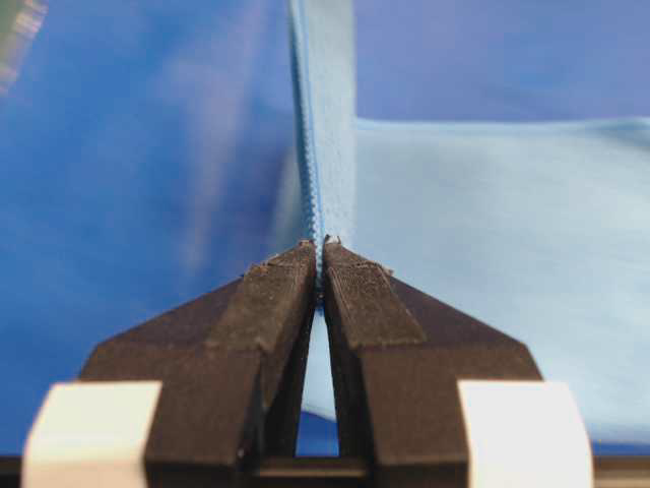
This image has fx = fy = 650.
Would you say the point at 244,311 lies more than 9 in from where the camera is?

nope

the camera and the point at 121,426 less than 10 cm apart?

yep

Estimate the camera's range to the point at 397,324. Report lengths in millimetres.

Maybe 89 mm.

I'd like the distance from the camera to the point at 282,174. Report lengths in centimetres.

Its depth is about 27.6 cm.

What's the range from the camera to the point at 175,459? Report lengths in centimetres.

Estimated at 6.1 cm.

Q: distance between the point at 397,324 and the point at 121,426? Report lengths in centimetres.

Looks like 4.0 cm.

